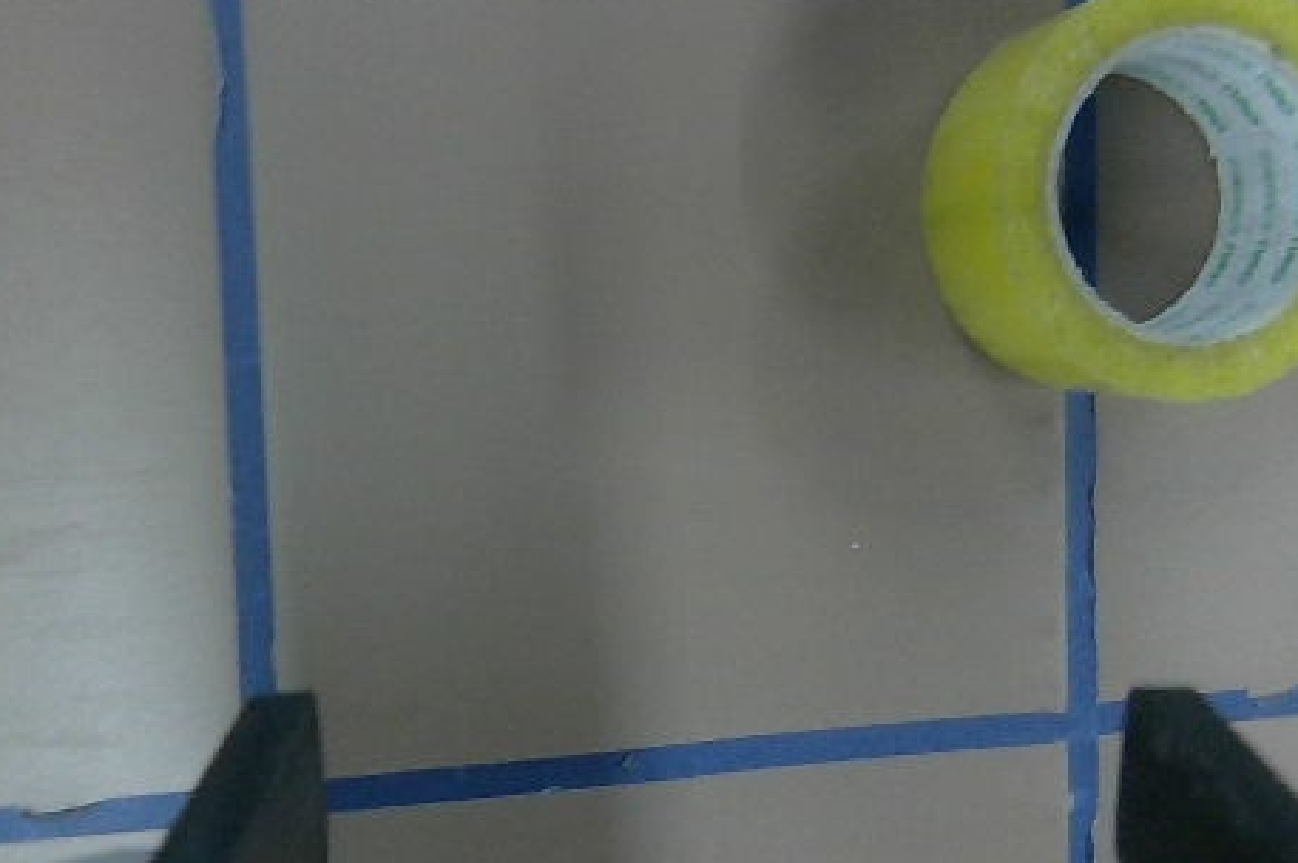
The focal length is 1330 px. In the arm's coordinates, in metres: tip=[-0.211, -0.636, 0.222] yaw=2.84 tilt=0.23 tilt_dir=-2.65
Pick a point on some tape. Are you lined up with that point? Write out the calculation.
Tape: pixel (1276, 100)
Where the gripper would land: (558, 510)
Error right in the image ≈ 0.192 m
Error up in the image ≈ 0.110 m
Image right, in the arm's axes = (cos(yaw), sin(yaw)) = (cos(2.84), sin(2.84)) = (-0.955, 0.297)
Image up, in the arm's axes = (-sin(yaw), cos(yaw)) = (-0.297, -0.955)
Move = error right × image right + error up × image up = 0.192 × (-0.955, 0.297) + 0.110 × (-0.297, -0.955) = (-0.216, -0.048) m
Target = tip + move = (-0.211, -0.636) + (-0.216, -0.048) = (-0.427, -0.684) m
Length of the move = √((-0.216)² + (-0.048)²) = 0.221 m
Lined up (within 0.02 m)? 0.221 ≥ 0.02, so no
